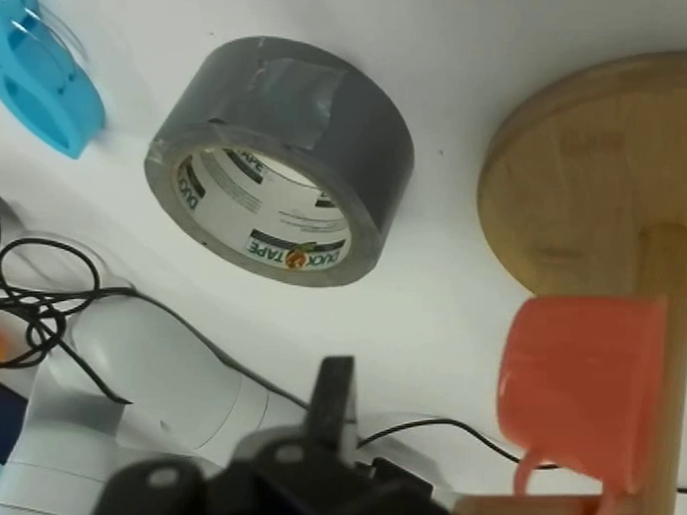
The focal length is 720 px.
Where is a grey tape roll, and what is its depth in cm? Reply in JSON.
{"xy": [279, 159], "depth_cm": 25.6}
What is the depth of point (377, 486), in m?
0.10
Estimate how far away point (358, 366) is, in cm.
50.7
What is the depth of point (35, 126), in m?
0.34
